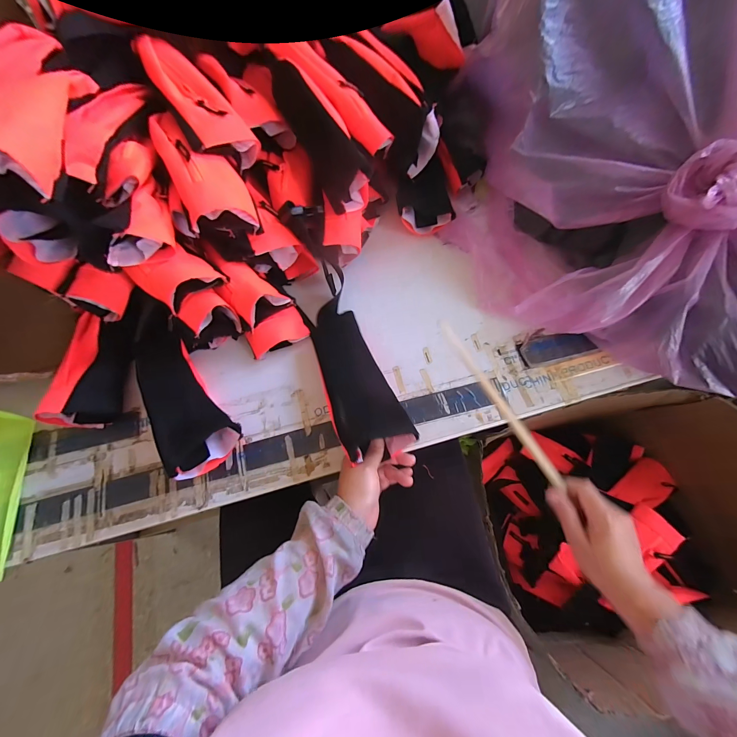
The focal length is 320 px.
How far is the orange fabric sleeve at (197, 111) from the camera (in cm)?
44.1
